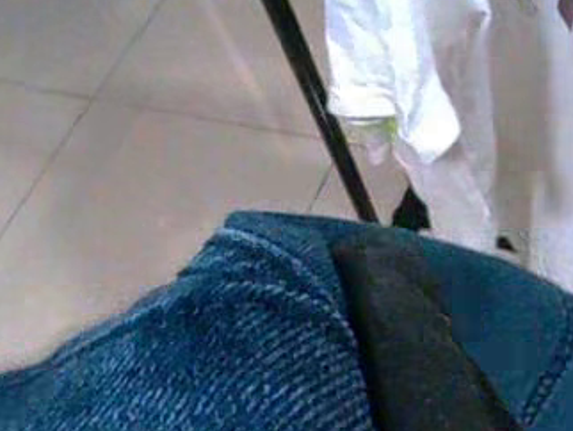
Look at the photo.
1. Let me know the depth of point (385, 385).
Roughly 0.065 m.
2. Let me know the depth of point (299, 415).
Roughly 0.062 m.
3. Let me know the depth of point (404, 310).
Roughly 0.073 m.
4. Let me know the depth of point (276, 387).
Roughly 0.064 m.
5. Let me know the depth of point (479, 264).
Roughly 0.128 m.
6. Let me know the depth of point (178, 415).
Roughly 0.064 m.
